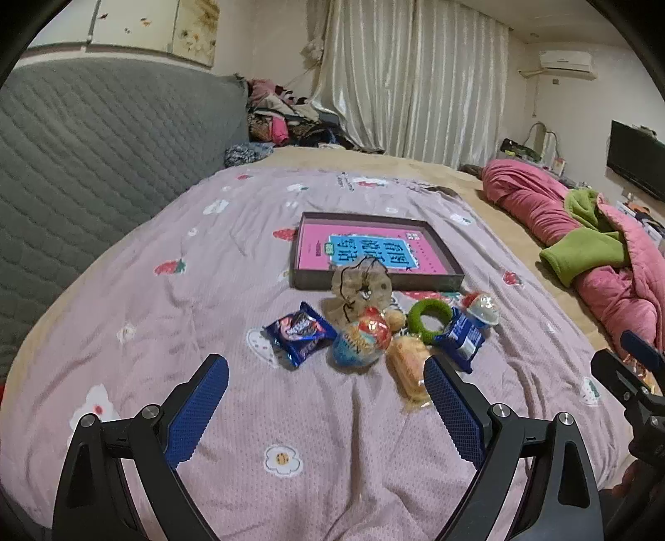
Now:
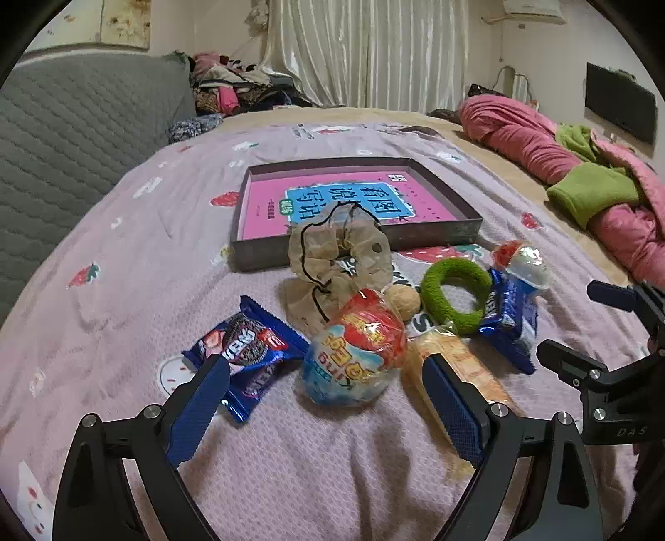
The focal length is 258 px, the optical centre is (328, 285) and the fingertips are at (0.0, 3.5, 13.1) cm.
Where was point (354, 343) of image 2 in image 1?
[362, 329]
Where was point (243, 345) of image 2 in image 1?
[302, 327]
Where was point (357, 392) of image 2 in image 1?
[361, 355]
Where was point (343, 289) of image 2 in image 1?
[361, 307]
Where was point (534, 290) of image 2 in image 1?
[485, 325]
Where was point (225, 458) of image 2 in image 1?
[282, 384]
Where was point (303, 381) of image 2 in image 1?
[333, 350]
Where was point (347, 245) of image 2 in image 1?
[367, 282]
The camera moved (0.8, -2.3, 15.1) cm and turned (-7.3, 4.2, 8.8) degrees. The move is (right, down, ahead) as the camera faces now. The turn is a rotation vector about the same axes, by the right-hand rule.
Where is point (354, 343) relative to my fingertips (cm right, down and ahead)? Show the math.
Match in image 1: (362, 329)
Lens distortion: small
Without the rotation = (362, 329) rotated by (7.3, -4.2, -8.8) degrees = (346, 291)
Parallax in y = 291 − 343 = -52 px
Pixels from centre = 291 − 285 = 6 px
Depth = (focal length × move down − pixels from centre × move ahead) / parallax = (258 × (-2.3) − 6 × 15.1) / (-52) = (-593.4 − 90.6) / (-52) = -684 / (-52) = 13.2 cm
Right of the camera = (x − centre x) × depth / focal length = (354 − 328) × 13.2 / 258 = 1.3 cm
Down from the camera = (y − centre y) × depth / focal length = (343 − 285) × 13.2 / 258 = 3.0 cm
Offset = (right, down, depth) − fingertips = (1.3, 3.0, 13.2) − (0.0, 3.5, 13.1) = (1.3, -0.5, 0.1) cm
Between the fingers? yes
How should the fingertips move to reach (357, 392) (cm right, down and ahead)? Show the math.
Match in image 1: (361, 355)
Lens distortion: small
Without the rotation = (361, 355) rotated by (7.3, -4.2, -8.8) degrees = (349, 316)
Parallax in y = 316 − 392 = -76 px
Pixels from centre = 316 − 285 = 31 px
Depth = (focal length × move down − pixels from centre × move ahead) / parallax = (258 × (-2.3) − 31 × 15.1) / (-76) = (-593.4 − 468.1) / (-76) = -1061.5 / (-76) = 14.0 cm
Right of the camera ≈ 1.7 cm
Down from the camera ≈ 6.2 cm
Offset = (right, down, depth) − fingertips = (1.7, 6.2, 14.0) − (0.0, 3.5, 13.1) = (1.7, 2.7, 0.9) cm
Between the fingers? no
